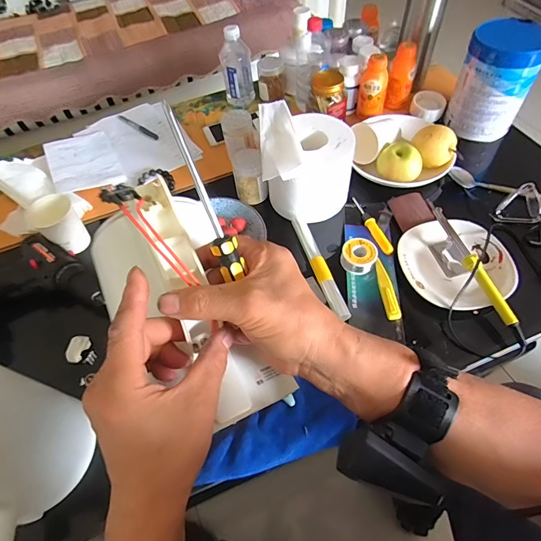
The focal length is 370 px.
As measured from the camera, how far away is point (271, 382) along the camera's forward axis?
12.28 inches

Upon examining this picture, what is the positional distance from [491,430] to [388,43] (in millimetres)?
859

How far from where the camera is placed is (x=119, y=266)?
0.38 metres

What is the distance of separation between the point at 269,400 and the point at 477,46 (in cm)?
67.4

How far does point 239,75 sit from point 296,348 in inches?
28.39

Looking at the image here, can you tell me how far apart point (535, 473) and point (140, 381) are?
0.870ft

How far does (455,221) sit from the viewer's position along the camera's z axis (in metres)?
0.60

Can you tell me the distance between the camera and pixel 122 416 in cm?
21.5

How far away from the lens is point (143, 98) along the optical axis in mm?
1242

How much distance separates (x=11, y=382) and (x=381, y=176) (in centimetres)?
60.3

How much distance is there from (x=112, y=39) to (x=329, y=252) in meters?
1.09

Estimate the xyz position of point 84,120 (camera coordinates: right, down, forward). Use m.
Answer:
(-0.624, -0.501, 1.228)

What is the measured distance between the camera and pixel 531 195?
0.60 meters

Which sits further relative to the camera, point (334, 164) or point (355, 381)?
point (334, 164)

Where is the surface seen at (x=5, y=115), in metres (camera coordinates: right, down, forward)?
(-0.814, -0.476, 1.126)

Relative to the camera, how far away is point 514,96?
25.10 inches

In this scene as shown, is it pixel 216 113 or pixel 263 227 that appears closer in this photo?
pixel 263 227

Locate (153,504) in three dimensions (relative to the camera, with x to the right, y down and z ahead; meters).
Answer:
(-0.071, 0.142, 0.223)

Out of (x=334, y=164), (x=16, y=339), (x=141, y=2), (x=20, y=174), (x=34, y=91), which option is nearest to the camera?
(x=334, y=164)

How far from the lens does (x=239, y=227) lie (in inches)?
24.02

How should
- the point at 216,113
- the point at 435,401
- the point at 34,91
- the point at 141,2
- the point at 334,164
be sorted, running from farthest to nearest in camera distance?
the point at 141,2 → the point at 34,91 → the point at 216,113 → the point at 334,164 → the point at 435,401

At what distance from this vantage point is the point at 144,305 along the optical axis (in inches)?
9.75

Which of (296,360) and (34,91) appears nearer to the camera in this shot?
(296,360)
